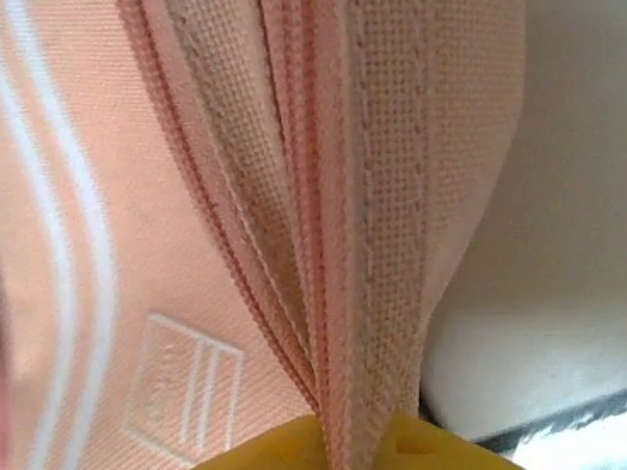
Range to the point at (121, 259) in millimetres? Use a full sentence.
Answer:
The depth of the point at (121, 259) is 139 mm.
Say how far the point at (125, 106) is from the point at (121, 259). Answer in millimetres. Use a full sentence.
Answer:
Measured in 3D, the distance from the point at (125, 106) to the point at (121, 259) is 32 mm.
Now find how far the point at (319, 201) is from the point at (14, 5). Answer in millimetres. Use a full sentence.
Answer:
The actual distance between the point at (14, 5) and the point at (319, 201) is close to 98 mm.
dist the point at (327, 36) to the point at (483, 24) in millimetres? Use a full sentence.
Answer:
Between the point at (327, 36) and the point at (483, 24), the distance is 22 mm.
